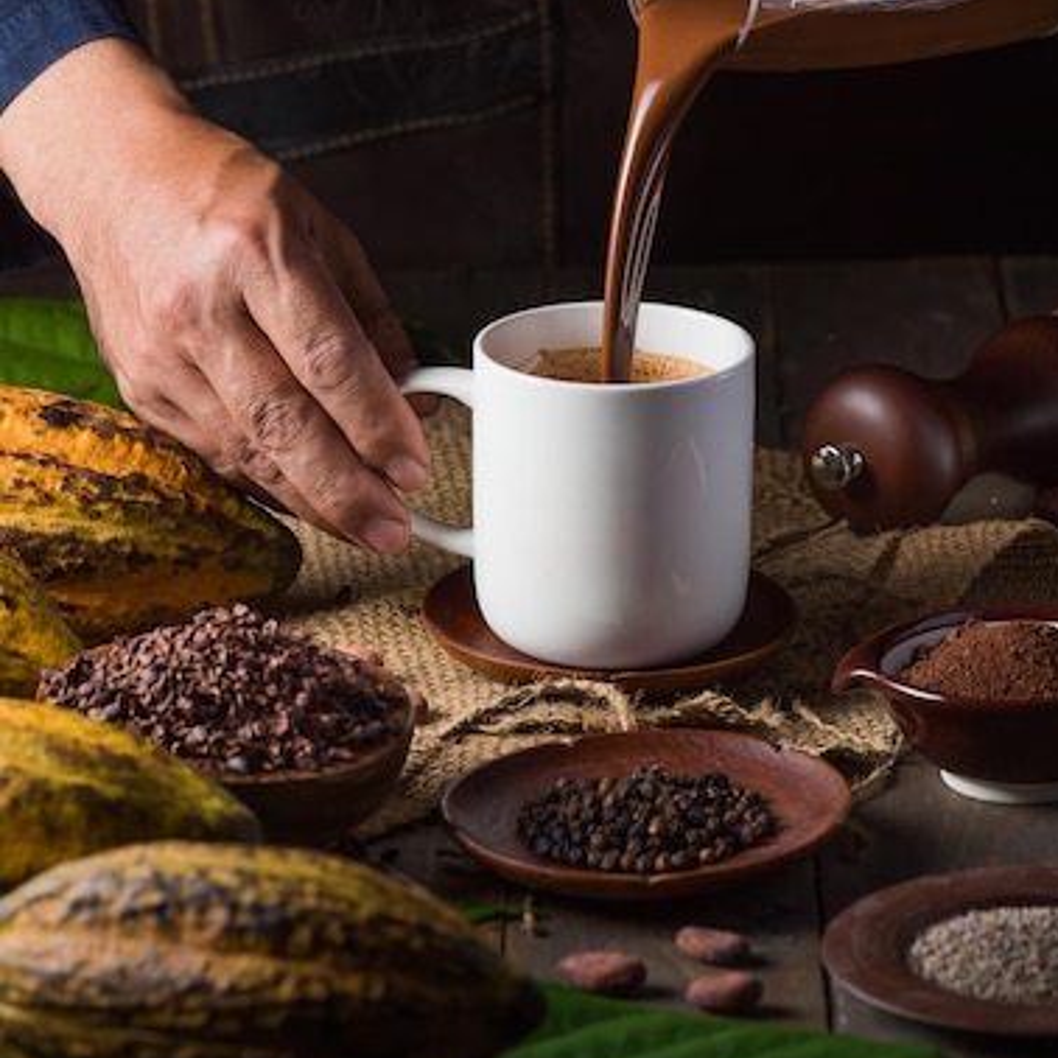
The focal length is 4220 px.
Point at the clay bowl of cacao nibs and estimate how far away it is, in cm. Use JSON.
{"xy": [256, 715], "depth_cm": 122.7}
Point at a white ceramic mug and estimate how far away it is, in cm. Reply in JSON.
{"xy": [605, 488], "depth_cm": 133.5}
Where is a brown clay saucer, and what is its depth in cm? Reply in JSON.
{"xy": [619, 757], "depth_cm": 128.4}
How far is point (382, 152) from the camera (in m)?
1.912
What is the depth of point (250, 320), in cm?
140.1
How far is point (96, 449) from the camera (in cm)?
139.1
